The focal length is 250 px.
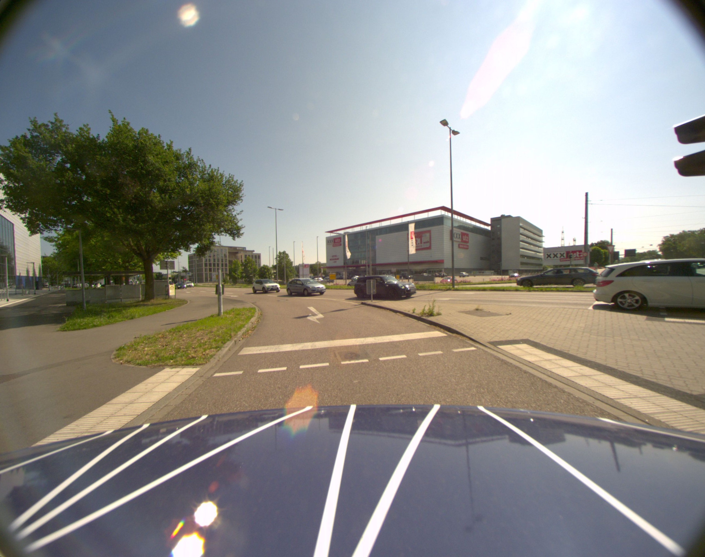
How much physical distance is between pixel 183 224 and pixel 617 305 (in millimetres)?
19619

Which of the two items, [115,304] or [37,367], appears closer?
[37,367]

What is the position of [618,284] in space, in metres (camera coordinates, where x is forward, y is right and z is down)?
(7.81, 8.34, 0.11)

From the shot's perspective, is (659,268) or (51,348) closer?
(51,348)

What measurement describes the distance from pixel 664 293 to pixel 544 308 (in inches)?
114

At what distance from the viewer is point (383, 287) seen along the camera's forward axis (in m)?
14.9

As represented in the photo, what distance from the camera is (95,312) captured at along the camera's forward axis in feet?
44.7

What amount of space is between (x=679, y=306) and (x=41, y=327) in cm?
2251

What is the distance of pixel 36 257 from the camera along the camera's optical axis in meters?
76.0

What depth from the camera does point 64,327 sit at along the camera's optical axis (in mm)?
9747

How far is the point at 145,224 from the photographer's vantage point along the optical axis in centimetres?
1368

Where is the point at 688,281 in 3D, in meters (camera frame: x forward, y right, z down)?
(6.89, 9.30, 0.01)

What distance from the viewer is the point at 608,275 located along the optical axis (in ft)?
26.7

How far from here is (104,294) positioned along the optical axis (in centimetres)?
1863

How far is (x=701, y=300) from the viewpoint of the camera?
673cm

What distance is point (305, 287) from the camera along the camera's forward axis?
20.3 metres

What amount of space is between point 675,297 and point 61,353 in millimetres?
16647

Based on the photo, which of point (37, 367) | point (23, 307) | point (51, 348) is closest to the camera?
point (37, 367)

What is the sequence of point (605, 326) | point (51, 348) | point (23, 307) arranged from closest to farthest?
point (605, 326), point (51, 348), point (23, 307)

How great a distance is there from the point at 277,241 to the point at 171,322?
1161 inches

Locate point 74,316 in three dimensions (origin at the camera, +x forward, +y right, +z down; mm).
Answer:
(12737, -14347, 1817)

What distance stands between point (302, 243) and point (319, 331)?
190ft

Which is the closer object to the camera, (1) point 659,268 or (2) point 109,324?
(1) point 659,268
